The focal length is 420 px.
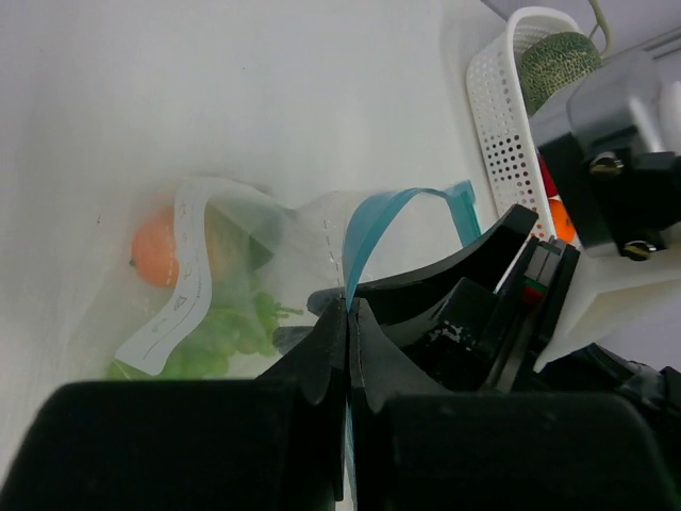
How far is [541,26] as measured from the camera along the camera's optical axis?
0.570 m

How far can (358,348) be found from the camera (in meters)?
0.098

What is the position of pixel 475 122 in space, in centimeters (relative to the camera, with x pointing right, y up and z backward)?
(17.9, 18.5, -57.5)

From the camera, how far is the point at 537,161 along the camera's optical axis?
499 millimetres

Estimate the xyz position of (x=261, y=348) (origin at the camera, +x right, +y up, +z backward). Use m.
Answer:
(-0.068, -0.074, -0.333)

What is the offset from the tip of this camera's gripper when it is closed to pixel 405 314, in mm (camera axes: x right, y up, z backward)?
(26, -7, -37)

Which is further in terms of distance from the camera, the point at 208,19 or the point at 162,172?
the point at 208,19

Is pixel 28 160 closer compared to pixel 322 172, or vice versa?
pixel 28 160

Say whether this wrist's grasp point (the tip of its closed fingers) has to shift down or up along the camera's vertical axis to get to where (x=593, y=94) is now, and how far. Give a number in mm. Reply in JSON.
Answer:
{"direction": "up", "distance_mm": 54}

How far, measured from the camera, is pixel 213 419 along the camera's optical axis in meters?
0.033

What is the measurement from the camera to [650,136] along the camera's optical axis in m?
0.081

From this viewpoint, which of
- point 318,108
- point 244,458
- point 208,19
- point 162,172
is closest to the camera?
point 244,458

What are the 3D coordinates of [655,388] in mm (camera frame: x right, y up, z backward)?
(101, -43, -134)

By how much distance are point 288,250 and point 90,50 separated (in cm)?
21.2

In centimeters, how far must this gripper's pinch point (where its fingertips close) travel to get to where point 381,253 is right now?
30.8

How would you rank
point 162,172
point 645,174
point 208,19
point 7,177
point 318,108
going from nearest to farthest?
point 645,174 < point 7,177 < point 162,172 < point 208,19 < point 318,108

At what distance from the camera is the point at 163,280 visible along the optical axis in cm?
29.0

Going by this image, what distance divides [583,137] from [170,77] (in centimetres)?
33.9

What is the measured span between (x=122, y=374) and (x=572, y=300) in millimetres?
299

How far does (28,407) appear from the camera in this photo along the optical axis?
266 millimetres

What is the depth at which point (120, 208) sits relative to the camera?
308 millimetres

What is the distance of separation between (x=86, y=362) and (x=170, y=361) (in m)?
0.055

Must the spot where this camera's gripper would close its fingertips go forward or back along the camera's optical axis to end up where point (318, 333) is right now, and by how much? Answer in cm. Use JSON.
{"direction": "back", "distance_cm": 4.1}

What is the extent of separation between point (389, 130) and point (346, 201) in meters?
0.116

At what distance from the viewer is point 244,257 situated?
33.7 cm

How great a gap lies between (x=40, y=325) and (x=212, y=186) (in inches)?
6.07

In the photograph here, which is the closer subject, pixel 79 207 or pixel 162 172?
pixel 79 207
